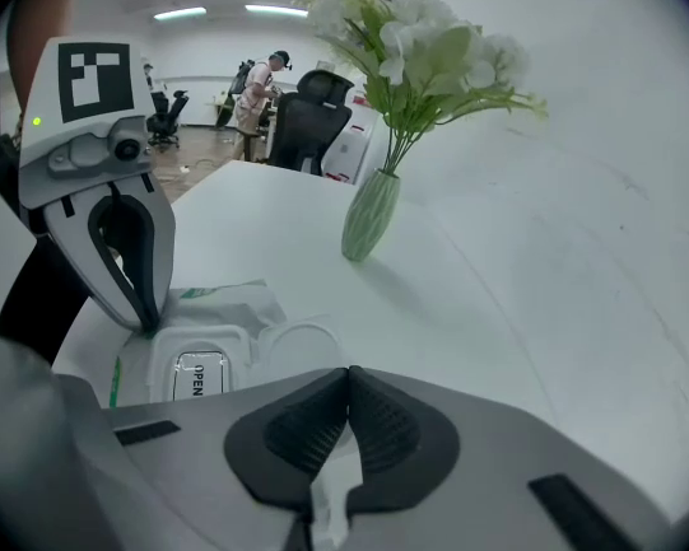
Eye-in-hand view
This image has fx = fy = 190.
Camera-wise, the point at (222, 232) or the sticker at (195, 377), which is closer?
sticker at (195, 377)
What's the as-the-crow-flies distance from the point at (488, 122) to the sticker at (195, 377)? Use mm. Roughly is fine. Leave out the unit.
733
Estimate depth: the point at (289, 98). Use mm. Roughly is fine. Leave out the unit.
815
